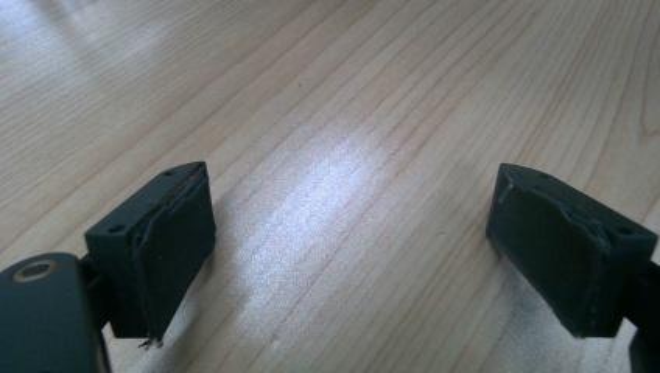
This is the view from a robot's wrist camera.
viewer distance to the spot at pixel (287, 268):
10 centimeters
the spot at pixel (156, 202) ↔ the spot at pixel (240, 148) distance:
5 centimeters
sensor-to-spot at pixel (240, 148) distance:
11 centimeters
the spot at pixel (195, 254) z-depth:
8 centimeters
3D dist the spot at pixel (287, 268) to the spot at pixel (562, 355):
8 centimeters
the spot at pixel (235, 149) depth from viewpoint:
11 centimeters
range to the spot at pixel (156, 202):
7 centimeters
